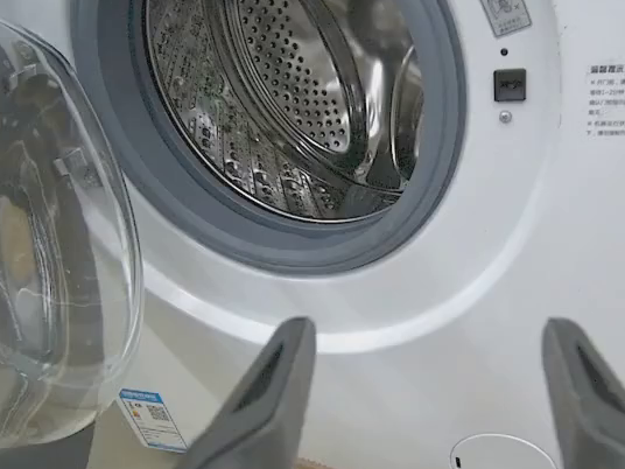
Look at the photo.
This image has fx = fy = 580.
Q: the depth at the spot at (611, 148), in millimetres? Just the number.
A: 364
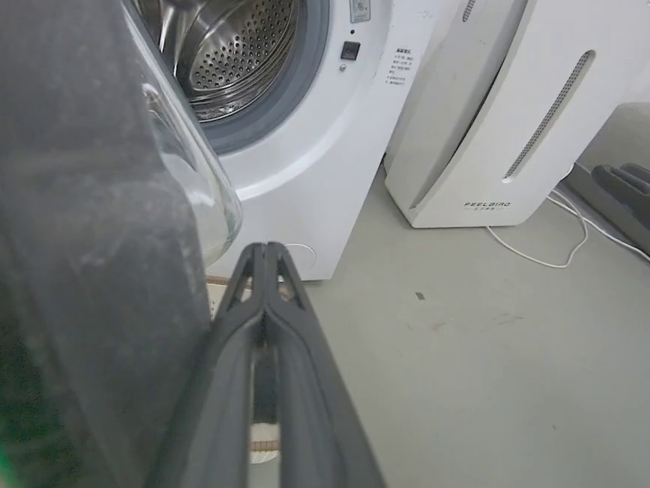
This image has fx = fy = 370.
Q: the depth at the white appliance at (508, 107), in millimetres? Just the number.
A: 786
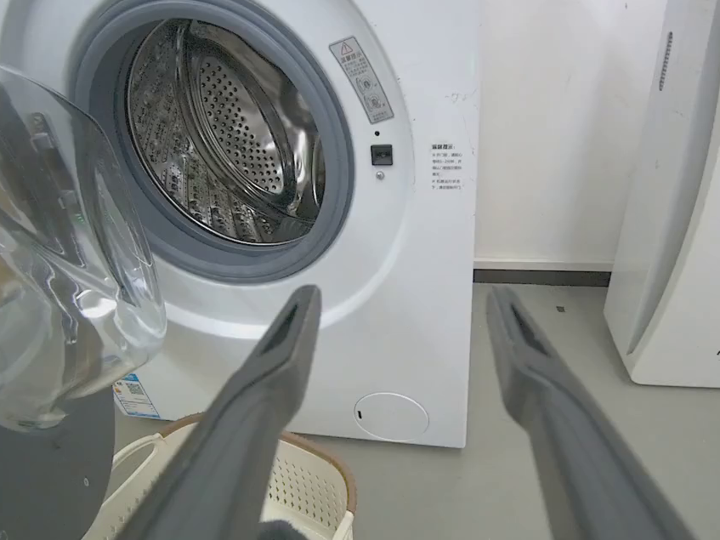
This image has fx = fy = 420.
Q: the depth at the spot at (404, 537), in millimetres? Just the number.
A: 558
